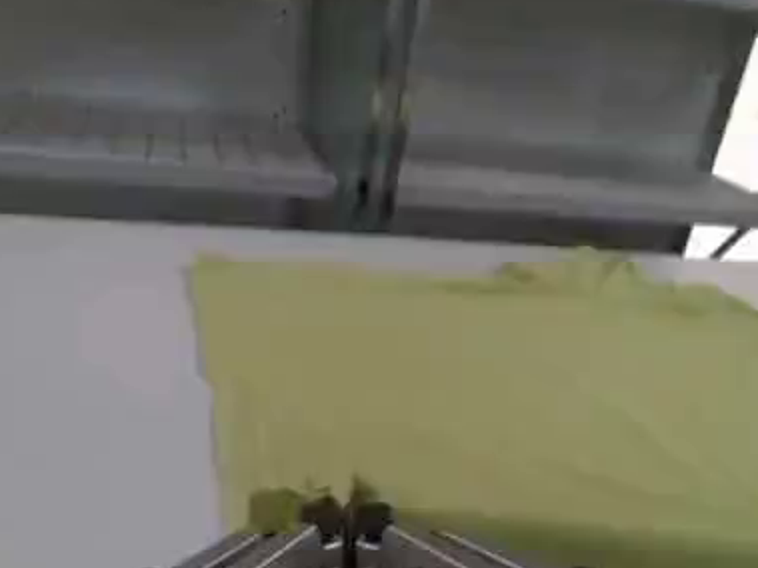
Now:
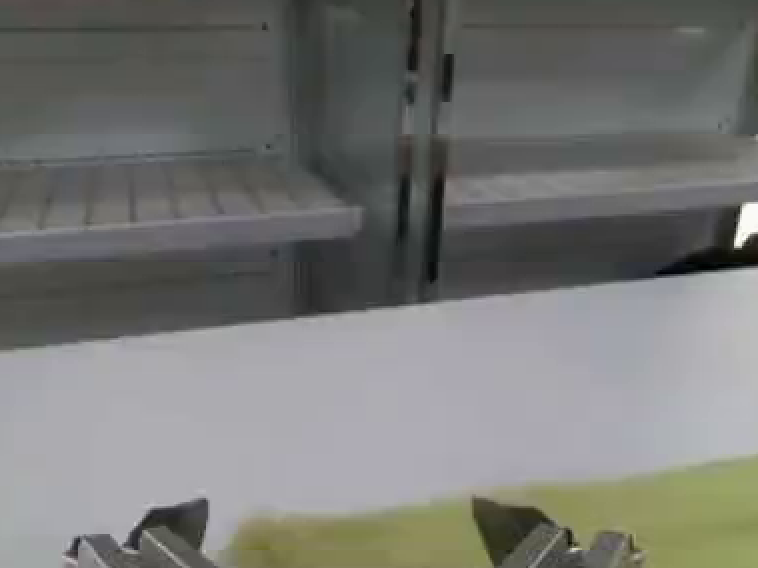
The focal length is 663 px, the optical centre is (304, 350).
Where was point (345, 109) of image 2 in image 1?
[336, 91]
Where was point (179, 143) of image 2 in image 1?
[198, 100]
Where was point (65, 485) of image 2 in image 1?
[68, 282]
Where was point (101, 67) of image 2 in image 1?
[140, 25]
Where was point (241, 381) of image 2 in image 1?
[189, 252]
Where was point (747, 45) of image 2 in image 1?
[712, 88]
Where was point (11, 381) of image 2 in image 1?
[41, 231]
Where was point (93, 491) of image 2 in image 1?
[84, 287]
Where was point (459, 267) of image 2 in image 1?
hidden
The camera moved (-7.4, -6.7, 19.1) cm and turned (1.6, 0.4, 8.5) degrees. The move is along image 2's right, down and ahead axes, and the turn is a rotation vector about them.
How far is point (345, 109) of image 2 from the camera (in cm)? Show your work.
In image 1: (336, 91)
Lens distortion: small
Corrected for the turn = (336, 91) rotated by (-1.6, -0.4, -8.5) degrees = (294, 111)
Parallax in x = 294 - 345 = -51 px
Pixels from centre = 294 - 304 = -10 px
Depth = (focal length * move right - pixels from centre * move ahead) / parallax = (663 * (-7.4) - (-10) * 19.1) / (-51) = (-4906.2 - (-191)) / (-51) = -4715.2 / (-51) = 92.5 cm
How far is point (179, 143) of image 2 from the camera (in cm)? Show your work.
In image 1: (198, 100)
Lens distortion: small
Corrected for the turn = (198, 100) rotated by (-1.6, -0.4, -8.5) degrees = (160, 139)
Parallax in x = 160 - 179 = -19 px
Pixels from centre = 160 - 304 = -144 px
Depth = (focal length * move right - pixels from centre * move ahead) / parallax = (663 * (-7.4) - (-144) * 19.1) / (-19) = (-4906.2 - (-2750.4)) / (-19) = -2155.8 / (-19) = 113.5 cm
